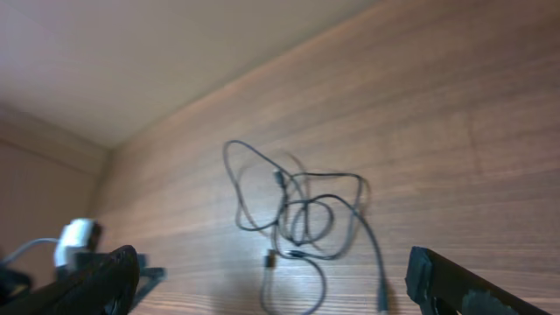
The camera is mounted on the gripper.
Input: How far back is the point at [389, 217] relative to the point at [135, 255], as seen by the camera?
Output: 27.6 cm
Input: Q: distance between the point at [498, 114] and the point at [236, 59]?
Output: 54.3 cm
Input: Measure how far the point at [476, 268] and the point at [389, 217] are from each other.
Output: 10.4 cm
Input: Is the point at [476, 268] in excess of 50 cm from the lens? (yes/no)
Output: no
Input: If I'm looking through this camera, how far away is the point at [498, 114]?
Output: 34.2 cm
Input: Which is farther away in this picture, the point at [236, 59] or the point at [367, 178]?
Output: the point at [236, 59]
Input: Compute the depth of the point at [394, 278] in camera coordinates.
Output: 33.7 cm
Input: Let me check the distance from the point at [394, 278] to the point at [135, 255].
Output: 32.8 cm
